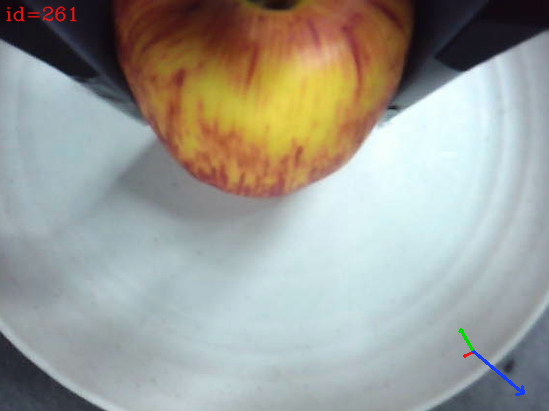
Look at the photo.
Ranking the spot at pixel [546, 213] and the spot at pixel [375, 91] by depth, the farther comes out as the spot at pixel [546, 213].
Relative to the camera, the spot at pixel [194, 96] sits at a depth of 8.4 cm.
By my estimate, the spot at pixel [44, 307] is 13.4 cm from the camera.
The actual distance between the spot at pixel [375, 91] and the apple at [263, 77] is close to 2.5 cm.
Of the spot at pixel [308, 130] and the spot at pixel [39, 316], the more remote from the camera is the spot at pixel [39, 316].
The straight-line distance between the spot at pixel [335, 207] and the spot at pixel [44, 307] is 9.7 cm.
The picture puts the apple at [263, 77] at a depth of 8.0 cm.
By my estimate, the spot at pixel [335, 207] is 14.8 cm from the camera.
